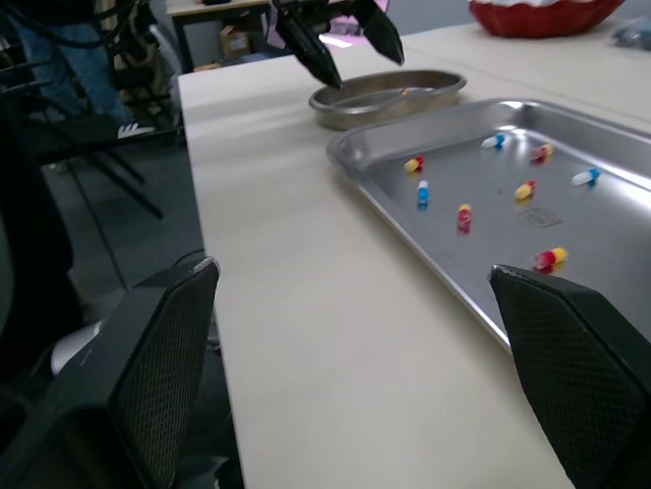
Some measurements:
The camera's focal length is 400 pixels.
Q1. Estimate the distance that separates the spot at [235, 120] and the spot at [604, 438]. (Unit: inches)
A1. 19.3 in

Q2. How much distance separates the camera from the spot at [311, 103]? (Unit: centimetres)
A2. 42.9 cm

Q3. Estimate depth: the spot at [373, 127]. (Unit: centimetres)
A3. 33.8 cm

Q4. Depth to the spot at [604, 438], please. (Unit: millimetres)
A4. 63 mm

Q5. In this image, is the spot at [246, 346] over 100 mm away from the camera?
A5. Yes

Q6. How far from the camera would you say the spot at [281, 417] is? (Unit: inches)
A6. 6.4 in

